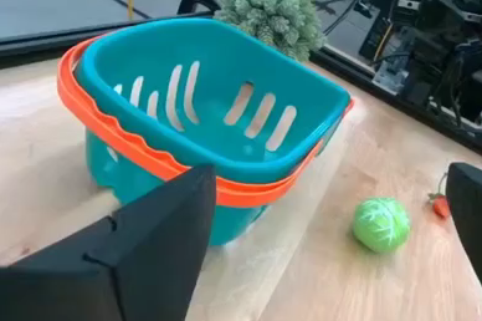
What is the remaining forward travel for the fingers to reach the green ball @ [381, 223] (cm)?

19

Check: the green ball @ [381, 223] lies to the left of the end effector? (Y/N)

N

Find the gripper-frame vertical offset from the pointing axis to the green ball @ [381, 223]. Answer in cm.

down: 15

